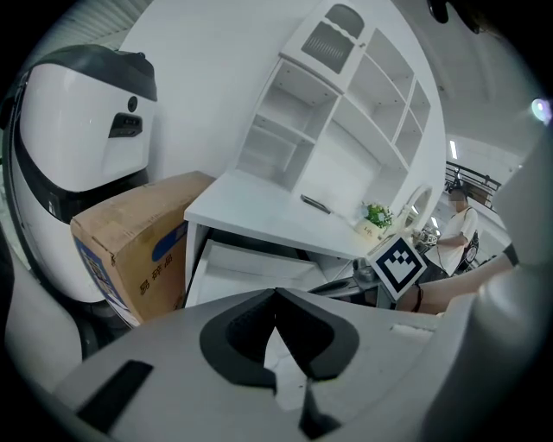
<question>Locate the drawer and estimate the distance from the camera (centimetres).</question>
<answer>(250, 267), 35 cm</answer>
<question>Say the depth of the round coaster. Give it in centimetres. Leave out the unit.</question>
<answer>No round coaster in this image</answer>
